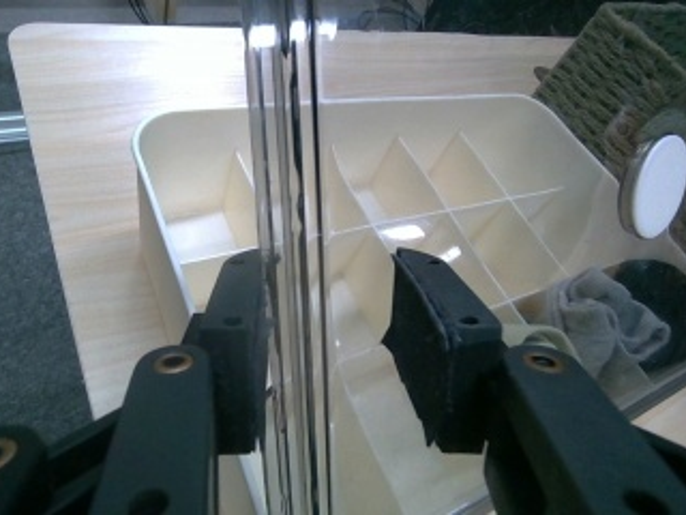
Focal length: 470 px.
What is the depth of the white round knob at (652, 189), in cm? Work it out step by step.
Actual size ≈ 4.9 cm
Edge pixels: (634, 235), (674, 135)
Size in the image = √((674 - 634)² + (235 - 135)²) = 108 px
Distance from the camera = focal length × actual size / size in the image = 470 × 4.9 / 108 = 21.3 cm
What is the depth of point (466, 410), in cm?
7.3
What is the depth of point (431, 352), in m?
0.07
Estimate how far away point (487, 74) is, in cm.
49.8
